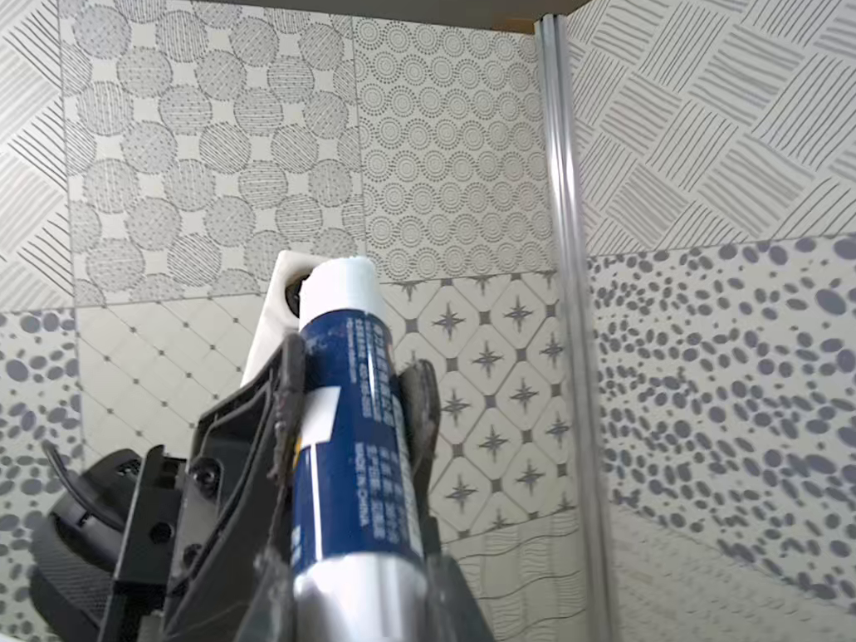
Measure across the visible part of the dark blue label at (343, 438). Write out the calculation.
Actual size: about 2.1 cm
Endpoints: (299, 443), (402, 433)
Size in pixels = sqrt((402 - 299)^2 + (443 - 433)^2) = 103 px
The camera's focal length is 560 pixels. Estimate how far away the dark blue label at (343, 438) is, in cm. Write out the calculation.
Distance from the camera = focal length * actual size / size in pixels = 560 * 2.1 / 103 = 11.4 cm
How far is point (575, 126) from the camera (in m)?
0.83
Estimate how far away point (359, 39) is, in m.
0.74
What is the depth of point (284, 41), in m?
0.71
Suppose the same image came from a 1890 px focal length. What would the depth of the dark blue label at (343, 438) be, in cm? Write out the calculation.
Distance from the camera = focal length * actual size / size in pixels = 1890 * 2.1 / 103 = 38.5 cm
